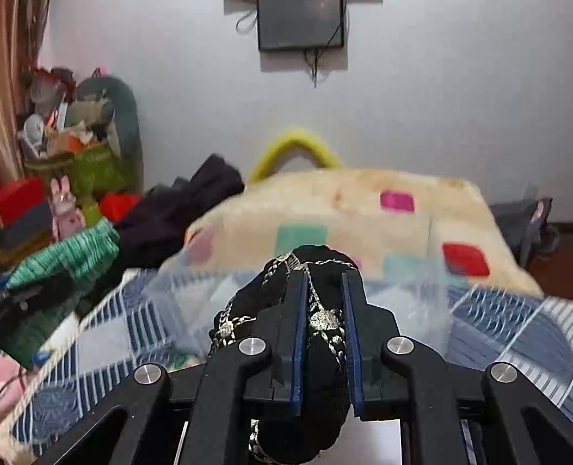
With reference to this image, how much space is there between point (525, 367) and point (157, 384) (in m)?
0.281

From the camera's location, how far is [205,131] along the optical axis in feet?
5.481

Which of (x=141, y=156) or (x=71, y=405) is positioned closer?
(x=71, y=405)

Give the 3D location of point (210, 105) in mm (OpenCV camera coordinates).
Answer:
(-396, -637, 1598)

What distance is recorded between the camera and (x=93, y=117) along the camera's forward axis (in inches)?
59.71

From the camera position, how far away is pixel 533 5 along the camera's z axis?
3.283 feet

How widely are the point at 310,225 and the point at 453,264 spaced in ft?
0.934

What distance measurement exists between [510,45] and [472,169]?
26.39 inches

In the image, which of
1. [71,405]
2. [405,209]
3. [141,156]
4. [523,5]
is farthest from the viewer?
[141,156]

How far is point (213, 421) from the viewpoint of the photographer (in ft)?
0.191

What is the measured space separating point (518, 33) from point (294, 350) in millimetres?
1764

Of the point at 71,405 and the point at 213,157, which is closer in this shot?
the point at 71,405

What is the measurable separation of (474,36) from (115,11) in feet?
6.251

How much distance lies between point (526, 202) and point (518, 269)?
1122 mm

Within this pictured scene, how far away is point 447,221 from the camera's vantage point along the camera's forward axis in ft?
2.310

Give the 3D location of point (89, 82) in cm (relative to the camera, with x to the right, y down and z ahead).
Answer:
(-116.8, -82.1, 156.6)

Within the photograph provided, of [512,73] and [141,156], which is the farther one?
[141,156]

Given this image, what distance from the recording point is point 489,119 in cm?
134.3

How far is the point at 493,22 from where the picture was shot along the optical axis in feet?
3.645

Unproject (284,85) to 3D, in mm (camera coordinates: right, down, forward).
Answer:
(-20, -690, 1485)

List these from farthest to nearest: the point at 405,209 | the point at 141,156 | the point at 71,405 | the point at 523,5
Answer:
the point at 141,156 > the point at 523,5 > the point at 405,209 > the point at 71,405

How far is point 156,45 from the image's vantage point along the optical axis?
4.883ft

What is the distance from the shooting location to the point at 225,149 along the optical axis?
169.8 cm
